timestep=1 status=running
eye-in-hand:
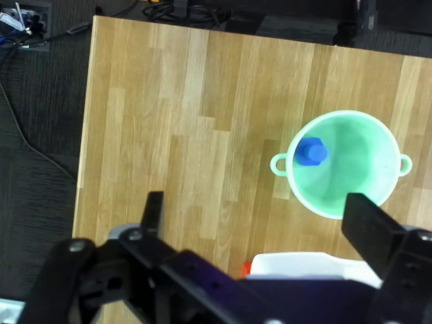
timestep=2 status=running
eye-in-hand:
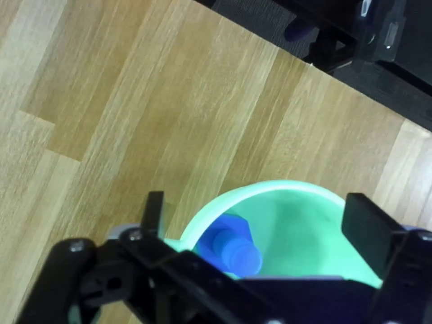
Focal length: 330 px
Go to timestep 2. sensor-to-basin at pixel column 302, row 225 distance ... 27.7 cm
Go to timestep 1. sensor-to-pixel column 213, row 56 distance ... 52.2 cm
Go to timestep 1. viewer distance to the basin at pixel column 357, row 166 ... 53.7 cm
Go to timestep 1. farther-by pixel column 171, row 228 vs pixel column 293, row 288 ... 46.1 cm
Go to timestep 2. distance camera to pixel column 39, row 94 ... 23.8 cm
